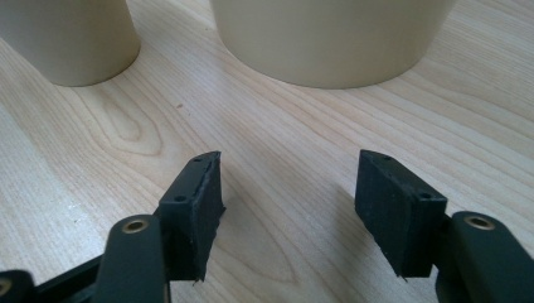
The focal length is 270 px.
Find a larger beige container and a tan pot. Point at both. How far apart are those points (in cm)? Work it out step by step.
Larger beige container: at (319, 43), depth ≈ 11.9 cm
Tan pot: at (73, 35), depth ≈ 11.9 cm
Offset in the image plane ≈ 10.7 cm
Depth offset = 11.9 - 11.9 = 0.0 cm
Total distance = √(offset in the image plane² + depth offset²) = √(10.7² + 0.0²) = 10.7 cm
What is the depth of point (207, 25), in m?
0.168
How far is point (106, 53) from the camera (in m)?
0.134
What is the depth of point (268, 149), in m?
0.121
